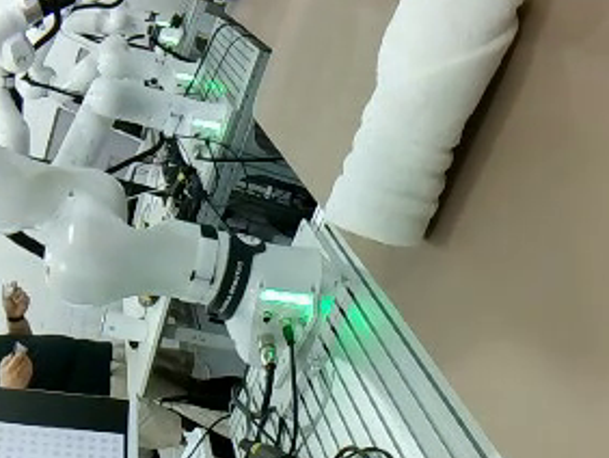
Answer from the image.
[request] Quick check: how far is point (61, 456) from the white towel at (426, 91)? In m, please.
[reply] 1.11 metres
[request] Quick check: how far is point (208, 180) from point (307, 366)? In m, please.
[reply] 1.31 metres
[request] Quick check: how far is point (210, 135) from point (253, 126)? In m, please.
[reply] 0.16 metres
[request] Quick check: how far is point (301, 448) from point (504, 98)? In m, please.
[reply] 0.68 metres
